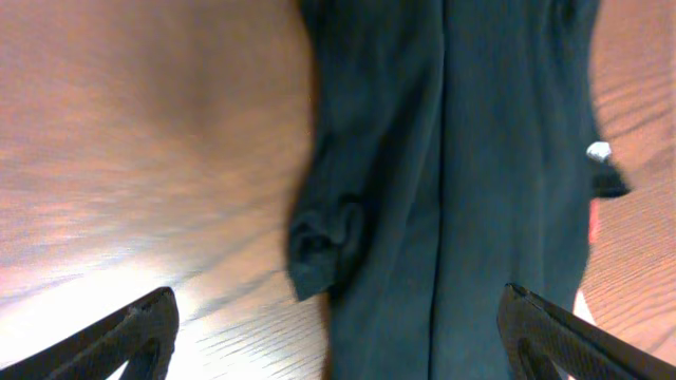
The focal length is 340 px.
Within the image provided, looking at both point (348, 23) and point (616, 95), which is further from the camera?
point (616, 95)

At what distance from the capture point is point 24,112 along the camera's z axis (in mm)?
151

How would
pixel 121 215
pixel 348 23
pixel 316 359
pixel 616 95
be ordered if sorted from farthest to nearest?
pixel 616 95
pixel 316 359
pixel 348 23
pixel 121 215

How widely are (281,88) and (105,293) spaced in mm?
141

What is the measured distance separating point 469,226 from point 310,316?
12.2 cm

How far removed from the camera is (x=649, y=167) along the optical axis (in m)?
0.332

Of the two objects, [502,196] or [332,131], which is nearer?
[332,131]

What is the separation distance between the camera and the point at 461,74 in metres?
0.219

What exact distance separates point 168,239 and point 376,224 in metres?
0.115

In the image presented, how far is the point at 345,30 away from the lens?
0.195 meters

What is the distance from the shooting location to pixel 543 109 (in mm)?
247

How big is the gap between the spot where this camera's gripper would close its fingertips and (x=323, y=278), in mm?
110

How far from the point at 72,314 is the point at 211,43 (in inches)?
5.97

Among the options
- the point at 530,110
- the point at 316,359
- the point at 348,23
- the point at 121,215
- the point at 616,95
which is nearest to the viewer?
the point at 121,215

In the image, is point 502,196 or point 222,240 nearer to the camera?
point 222,240

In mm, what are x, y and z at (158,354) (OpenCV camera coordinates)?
(-44, 42, 86)

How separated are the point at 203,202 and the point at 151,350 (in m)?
0.108

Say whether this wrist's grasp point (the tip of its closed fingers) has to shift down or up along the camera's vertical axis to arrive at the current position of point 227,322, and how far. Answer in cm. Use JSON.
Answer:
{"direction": "down", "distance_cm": 4.2}

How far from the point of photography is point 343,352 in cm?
21.8

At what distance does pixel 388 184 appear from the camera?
205 millimetres

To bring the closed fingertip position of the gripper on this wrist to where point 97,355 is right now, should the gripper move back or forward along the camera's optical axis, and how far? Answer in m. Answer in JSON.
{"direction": "back", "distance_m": 0.030}

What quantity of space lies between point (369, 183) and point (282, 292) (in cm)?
8.4

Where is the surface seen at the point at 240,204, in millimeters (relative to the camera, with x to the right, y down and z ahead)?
(-53, 9, 191)

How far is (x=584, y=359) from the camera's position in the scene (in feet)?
0.209

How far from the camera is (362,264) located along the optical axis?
0.673ft

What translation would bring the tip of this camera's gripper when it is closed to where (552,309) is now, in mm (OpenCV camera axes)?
(49, -8, -19)

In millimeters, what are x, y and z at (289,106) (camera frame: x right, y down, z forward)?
(-25, -47, 195)
